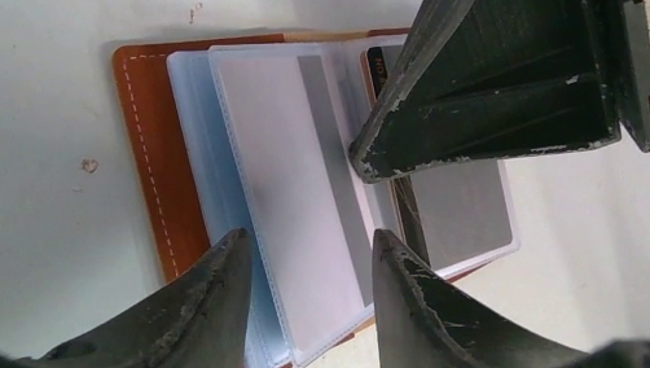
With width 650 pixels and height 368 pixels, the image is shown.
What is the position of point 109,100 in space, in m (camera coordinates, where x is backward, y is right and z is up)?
(-0.153, -0.060, 0.023)

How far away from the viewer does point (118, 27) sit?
15.7 centimetres

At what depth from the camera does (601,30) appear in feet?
0.451

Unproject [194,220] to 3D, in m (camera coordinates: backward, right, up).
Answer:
(-0.161, -0.038, -0.011)

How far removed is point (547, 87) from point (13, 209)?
0.144m

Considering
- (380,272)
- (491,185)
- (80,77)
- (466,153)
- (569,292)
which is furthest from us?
(569,292)

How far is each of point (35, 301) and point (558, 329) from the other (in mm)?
235

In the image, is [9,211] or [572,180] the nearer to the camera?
[9,211]

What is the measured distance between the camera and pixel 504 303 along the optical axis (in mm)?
251

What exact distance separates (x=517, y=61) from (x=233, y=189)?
0.089 meters

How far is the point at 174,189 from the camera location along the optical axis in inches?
6.25

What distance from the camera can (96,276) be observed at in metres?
0.146

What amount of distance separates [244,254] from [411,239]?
0.091 metres

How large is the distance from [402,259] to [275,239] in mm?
58

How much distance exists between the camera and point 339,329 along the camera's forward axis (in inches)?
6.99

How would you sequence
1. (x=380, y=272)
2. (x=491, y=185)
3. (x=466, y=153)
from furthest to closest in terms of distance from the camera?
(x=491, y=185), (x=466, y=153), (x=380, y=272)

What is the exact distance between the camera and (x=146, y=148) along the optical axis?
0.155 m

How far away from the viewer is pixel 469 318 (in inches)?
3.41

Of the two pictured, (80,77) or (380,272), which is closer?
(380,272)

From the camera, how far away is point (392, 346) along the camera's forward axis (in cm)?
10.4

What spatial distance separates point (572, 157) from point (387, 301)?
228mm

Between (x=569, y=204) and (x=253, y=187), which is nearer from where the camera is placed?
(x=253, y=187)

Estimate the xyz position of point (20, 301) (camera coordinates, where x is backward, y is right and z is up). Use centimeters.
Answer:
(-13.5, -7.5, -2.9)
